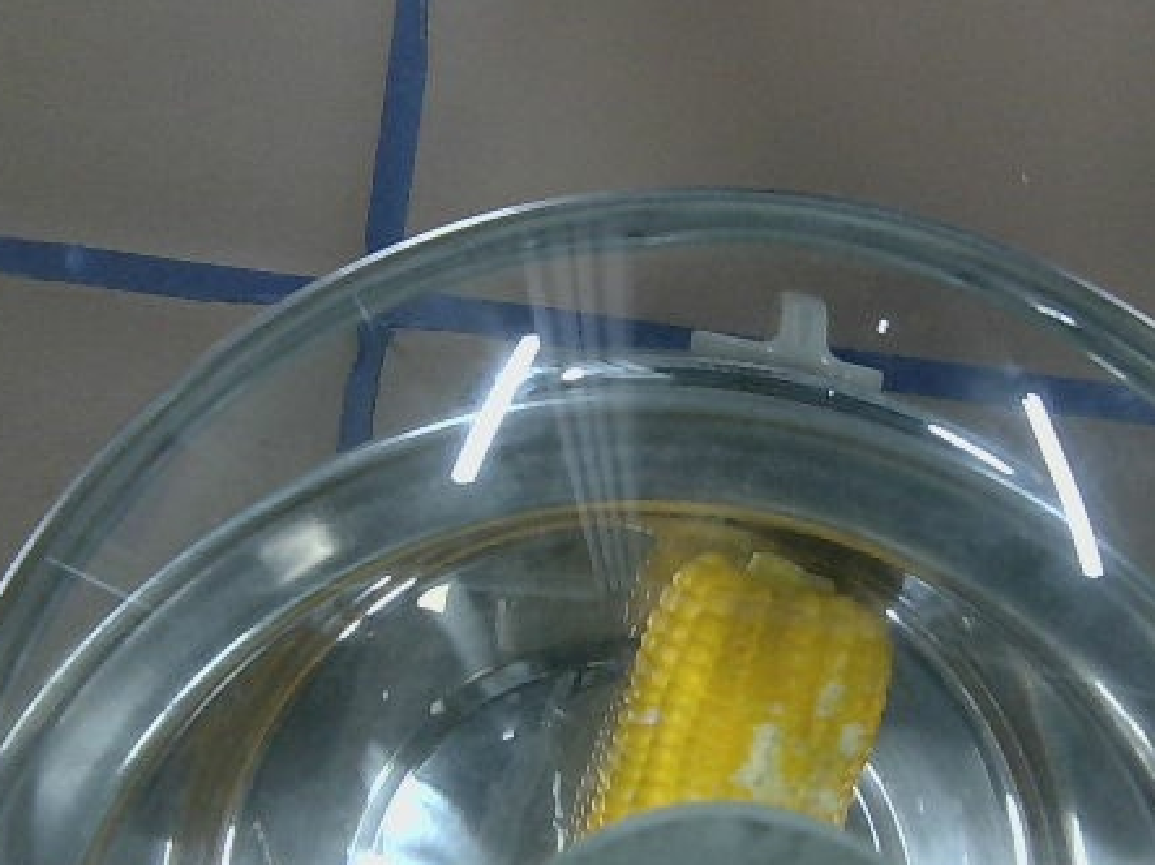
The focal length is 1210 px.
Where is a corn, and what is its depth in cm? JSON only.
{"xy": [760, 681], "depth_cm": 23.3}
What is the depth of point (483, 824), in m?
0.292
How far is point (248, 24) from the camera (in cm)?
31.3
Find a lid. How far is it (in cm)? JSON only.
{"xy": [282, 694], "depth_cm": 25.0}
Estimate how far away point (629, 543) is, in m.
0.243
